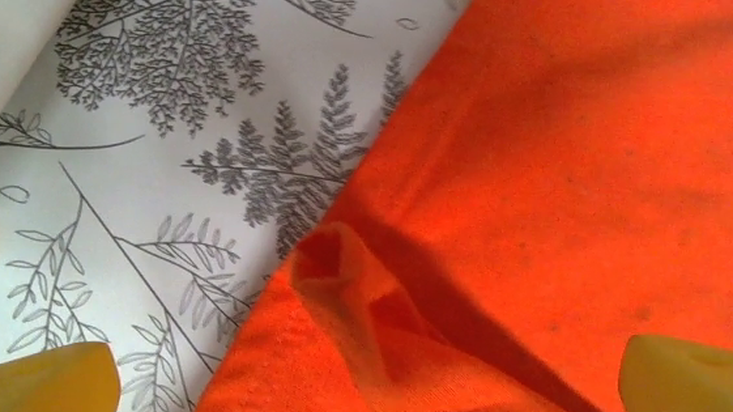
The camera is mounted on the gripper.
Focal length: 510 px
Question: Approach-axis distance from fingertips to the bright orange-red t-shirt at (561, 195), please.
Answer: Approx. 8.1 centimeters.

